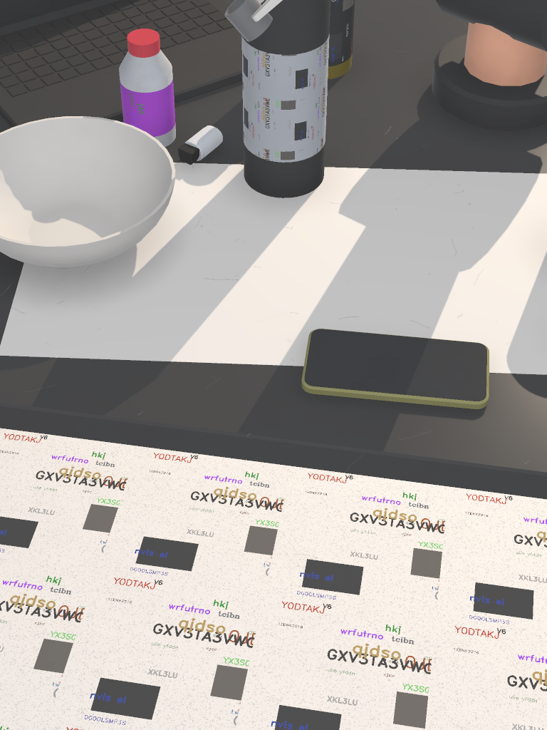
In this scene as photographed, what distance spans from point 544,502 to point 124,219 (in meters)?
1.00

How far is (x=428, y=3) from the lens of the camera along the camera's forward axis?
1471 millimetres

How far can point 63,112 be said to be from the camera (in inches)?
50.78

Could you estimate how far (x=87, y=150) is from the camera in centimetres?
120.7

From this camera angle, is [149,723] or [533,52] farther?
[149,723]

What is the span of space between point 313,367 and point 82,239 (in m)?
0.26

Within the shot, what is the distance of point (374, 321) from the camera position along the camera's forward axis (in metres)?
1.09

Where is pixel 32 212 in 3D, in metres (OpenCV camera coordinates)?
(-0.219, -0.138, 1.184)

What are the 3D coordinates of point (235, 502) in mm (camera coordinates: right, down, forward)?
(-57, 205, 1950)

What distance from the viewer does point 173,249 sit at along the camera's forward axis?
1.16 meters

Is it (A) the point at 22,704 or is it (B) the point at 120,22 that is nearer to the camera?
(B) the point at 120,22

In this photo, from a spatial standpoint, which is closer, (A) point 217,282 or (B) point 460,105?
(A) point 217,282

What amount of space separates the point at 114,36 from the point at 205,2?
0.12 metres

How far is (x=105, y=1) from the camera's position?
144.2 centimetres

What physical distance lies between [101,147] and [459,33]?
0.45 meters

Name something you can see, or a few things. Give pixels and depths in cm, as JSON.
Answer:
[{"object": "laptop", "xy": [91, 48], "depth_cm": 137.5}, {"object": "cap", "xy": [245, 20], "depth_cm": 91.9}]

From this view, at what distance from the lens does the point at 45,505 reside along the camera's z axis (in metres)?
1.94

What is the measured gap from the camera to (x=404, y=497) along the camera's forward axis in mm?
1958
